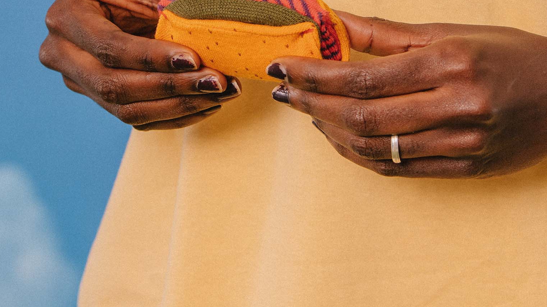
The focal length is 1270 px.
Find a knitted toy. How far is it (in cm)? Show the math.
Location: (249, 23)
Edge pixels: (159, 13), (347, 35)
Apparent size = sqrt((347 - 159)**2 + (35 - 13)**2) = 189 px
Actual size ~ 9.0 cm
Distance = focal length * actual size / apparent size = 1270 * 9.0 / 189 = 60.5 cm
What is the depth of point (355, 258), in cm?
65.4
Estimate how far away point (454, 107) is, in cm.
58.7
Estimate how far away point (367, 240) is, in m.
0.66
